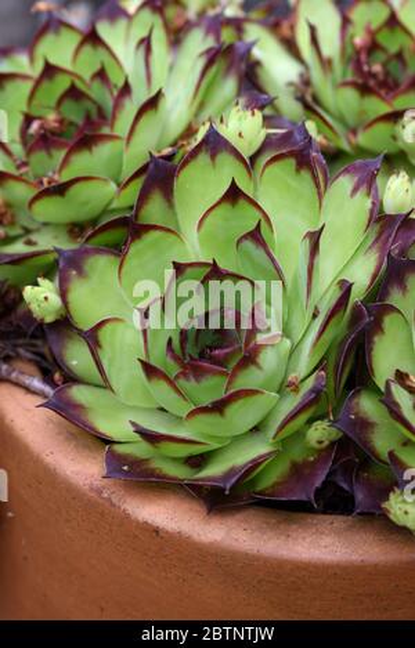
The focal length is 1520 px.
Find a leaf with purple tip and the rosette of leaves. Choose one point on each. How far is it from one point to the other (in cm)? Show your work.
Leaf with purple tip: pixel (231, 413), depth ≈ 34.9 cm
Rosette of leaves: pixel (223, 368), depth ≈ 35.3 cm
Gap in the image plane ≈ 1.1 cm
Depth gap = 35.3 − 34.9 = 0.4 cm
Total distance = √(gap in the image plane² + depth gap²) = √(1.1² + 0.4²) = 1.2 cm
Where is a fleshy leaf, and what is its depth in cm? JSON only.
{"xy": [292, 199], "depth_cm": 37.6}
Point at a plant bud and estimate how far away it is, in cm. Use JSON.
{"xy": [244, 129], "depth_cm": 38.7}
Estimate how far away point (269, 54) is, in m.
0.463
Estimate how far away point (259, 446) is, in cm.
35.5
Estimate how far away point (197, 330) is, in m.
0.369
